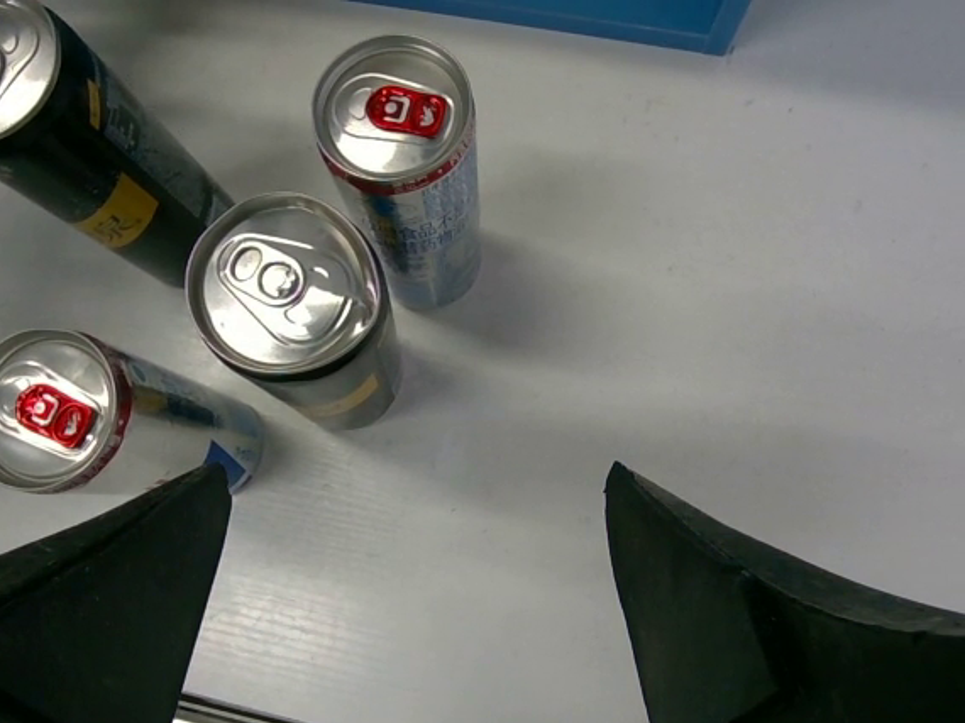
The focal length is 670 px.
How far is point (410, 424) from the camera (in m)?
0.33
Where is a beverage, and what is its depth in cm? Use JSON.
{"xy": [395, 110], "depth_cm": 20.8}
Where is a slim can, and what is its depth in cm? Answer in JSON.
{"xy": [4, 83], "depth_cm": 20.8}
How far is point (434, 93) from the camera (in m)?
0.21
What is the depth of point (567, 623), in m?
0.30
